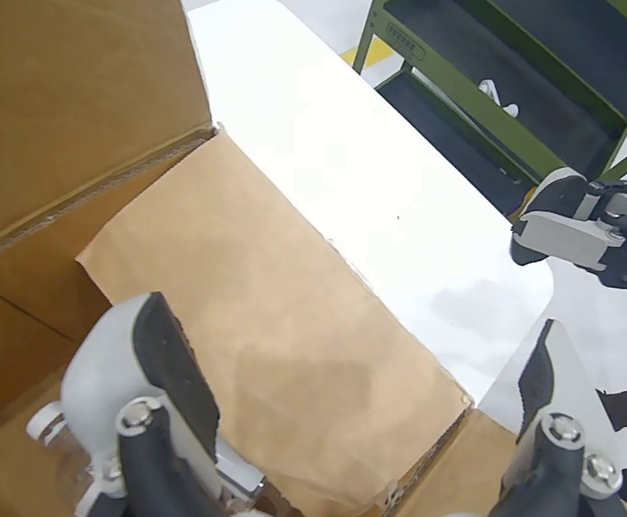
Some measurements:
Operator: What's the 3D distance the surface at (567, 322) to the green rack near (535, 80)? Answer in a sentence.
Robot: It's about 31.6 in.
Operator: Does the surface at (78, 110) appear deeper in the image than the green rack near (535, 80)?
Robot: Nope.
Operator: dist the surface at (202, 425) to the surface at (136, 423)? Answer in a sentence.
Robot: I get 1.0 in.
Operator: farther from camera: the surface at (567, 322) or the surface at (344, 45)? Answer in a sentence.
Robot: I think the surface at (344, 45).
